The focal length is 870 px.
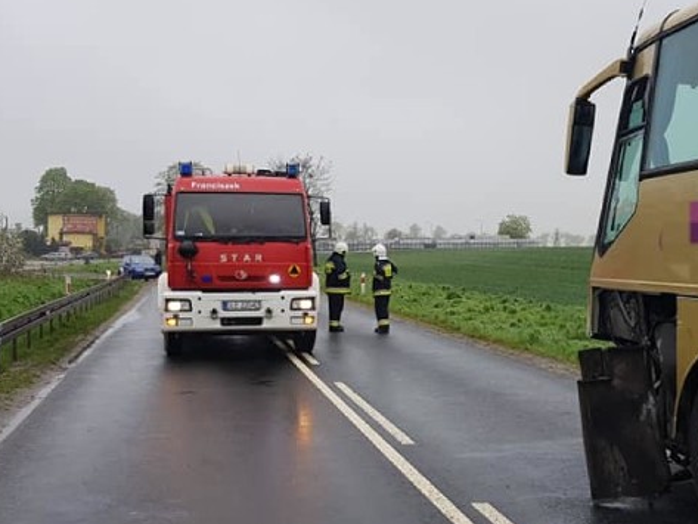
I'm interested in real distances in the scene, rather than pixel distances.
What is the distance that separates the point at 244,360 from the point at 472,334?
5650mm

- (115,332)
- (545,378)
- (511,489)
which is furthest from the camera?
(115,332)

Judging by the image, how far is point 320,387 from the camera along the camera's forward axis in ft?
35.5

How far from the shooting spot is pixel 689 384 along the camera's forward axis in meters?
4.97

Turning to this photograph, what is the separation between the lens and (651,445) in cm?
534

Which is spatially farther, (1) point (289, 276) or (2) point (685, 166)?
(1) point (289, 276)

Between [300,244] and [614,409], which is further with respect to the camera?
[300,244]

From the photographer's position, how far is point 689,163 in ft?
16.4

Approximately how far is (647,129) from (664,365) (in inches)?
61.7

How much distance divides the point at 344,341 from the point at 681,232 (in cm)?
1172

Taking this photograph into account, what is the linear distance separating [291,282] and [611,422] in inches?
346

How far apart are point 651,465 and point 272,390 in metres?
6.08

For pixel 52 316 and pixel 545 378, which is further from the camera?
pixel 52 316

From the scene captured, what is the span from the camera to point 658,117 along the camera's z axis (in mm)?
5552

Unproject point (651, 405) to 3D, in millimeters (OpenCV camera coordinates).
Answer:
(1922, 911, 5404)

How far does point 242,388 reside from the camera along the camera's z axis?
1087 cm

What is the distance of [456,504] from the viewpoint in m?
5.61

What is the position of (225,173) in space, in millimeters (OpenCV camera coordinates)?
(-2046, -1473, 14740)

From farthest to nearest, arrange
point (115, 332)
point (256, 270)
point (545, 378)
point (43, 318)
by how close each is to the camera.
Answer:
point (115, 332), point (43, 318), point (256, 270), point (545, 378)

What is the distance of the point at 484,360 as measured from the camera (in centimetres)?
1349

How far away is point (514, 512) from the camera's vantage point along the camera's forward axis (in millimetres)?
5374

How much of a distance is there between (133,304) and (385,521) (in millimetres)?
25658

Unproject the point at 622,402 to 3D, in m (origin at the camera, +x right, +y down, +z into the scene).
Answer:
(1.72, 0.89, 5.39)
